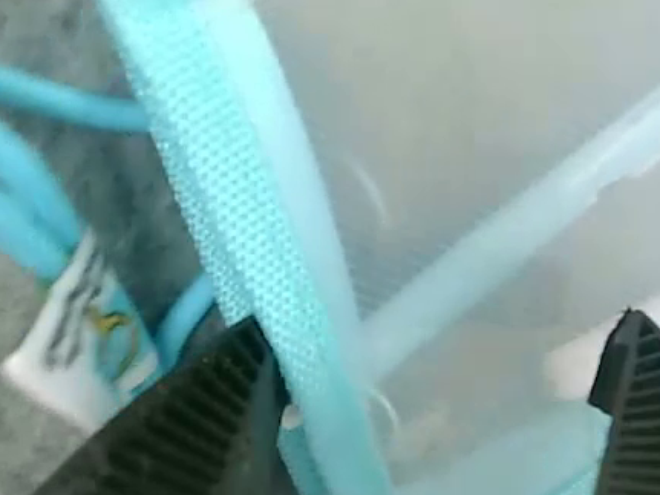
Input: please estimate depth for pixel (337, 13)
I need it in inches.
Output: 4.9
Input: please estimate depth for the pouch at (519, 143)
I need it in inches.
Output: 5.6
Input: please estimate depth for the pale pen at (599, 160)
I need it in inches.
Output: 5.9
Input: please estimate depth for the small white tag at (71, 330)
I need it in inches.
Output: 4.4
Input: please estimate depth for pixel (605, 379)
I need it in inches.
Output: 4.5
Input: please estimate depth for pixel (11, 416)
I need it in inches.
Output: 5.0
